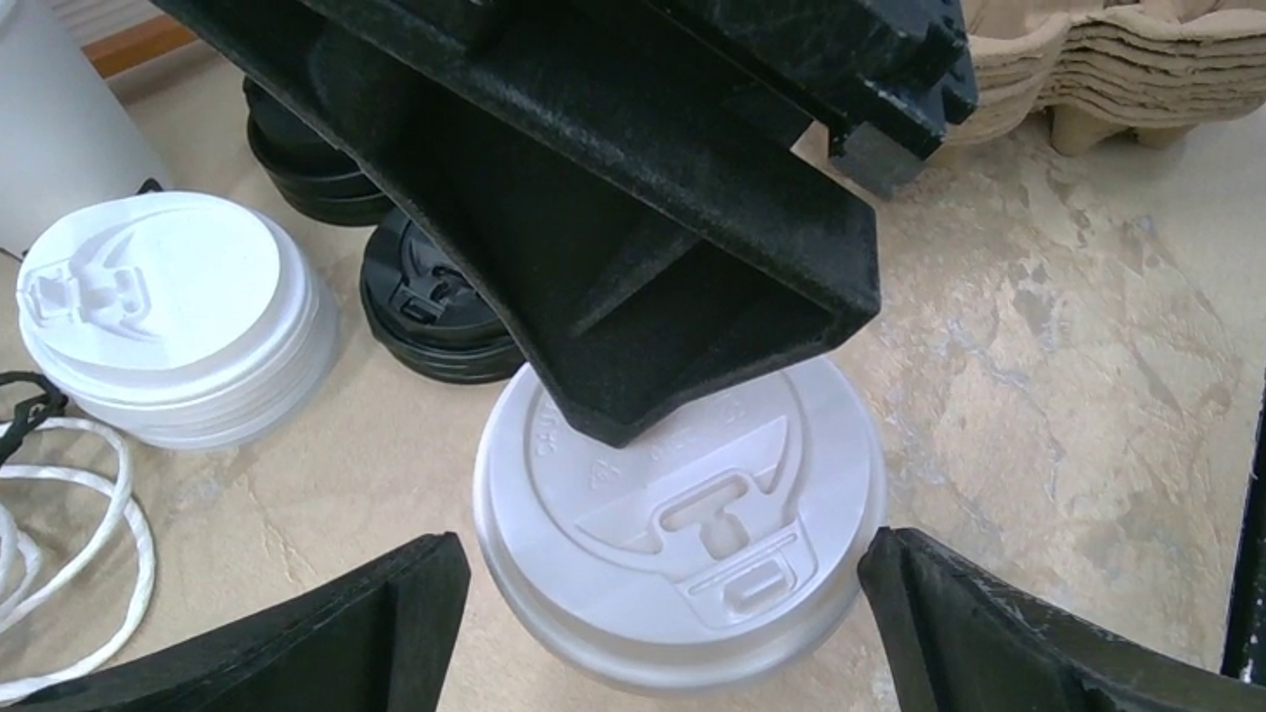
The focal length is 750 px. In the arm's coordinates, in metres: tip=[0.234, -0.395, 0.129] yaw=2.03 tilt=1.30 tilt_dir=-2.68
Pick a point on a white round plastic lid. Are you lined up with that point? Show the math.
White round plastic lid: at (149, 276)
Spot straight below the gripper: (670, 548)
Gap right in the image ≈ -0.187 m
Gap up in the image ≈ 0.116 m
Image right, in the arm's axes = (cos(yaw), sin(yaw)) = (cos(2.03), sin(2.03)) = (-0.443, 0.896)
Image up, in the arm's axes = (-sin(yaw), cos(yaw)) = (-0.896, -0.443)
Move = gap right × image right + gap up × image up = -0.187 × (-0.443, 0.896) + 0.116 × (-0.896, -0.443) = (-0.021, -0.219) m
New position = tip + move = (0.234, -0.395) + (-0.021, -0.219) = (0.213, -0.614) m
Length of the move = √((-0.021)² + (-0.219)²) = 0.220 m
Lined up (within 0.02 m)? 0.220 ≥ 0.02, so no
